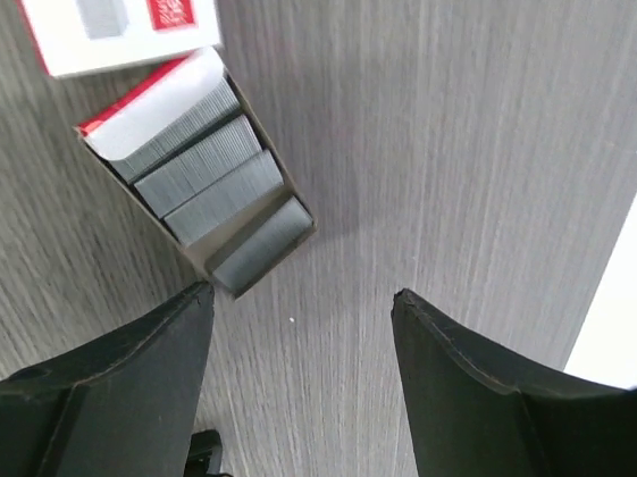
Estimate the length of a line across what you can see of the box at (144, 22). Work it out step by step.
True size ≈ 3.9 cm
Endpoints: (27, 22), (218, 22)
Size in the image = 218 − 27 = 191 px
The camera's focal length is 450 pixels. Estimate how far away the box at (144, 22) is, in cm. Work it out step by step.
Depth = focal length × true size / size in the image = 450 × 3.9 / 191 = 9.2 cm
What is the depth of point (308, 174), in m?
0.15
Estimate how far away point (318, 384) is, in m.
0.21
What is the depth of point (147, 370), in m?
0.09
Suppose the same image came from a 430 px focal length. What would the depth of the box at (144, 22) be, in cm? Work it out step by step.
Depth = focal length × true size / size in the image = 430 × 3.9 / 191 = 8.8 cm
